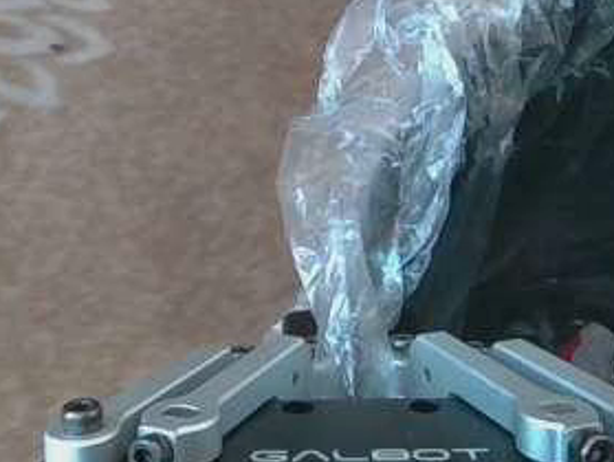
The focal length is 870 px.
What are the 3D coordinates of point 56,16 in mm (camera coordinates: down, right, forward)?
(-150, -176, 593)

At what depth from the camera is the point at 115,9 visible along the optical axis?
0.610 meters

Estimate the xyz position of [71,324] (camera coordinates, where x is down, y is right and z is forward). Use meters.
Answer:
(0.048, -0.124, 0.467)

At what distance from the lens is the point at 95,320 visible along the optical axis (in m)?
0.471

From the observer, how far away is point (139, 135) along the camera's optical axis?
0.548 meters

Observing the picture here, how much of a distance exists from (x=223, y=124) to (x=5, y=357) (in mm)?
203

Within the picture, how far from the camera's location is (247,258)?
0.511 m

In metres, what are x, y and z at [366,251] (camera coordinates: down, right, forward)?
(0.004, 0.012, 0.176)

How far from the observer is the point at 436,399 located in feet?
0.512

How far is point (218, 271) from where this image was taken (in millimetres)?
503

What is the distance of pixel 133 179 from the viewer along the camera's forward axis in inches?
20.80

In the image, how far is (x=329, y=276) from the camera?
17.6 centimetres

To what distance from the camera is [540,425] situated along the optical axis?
0.440 ft
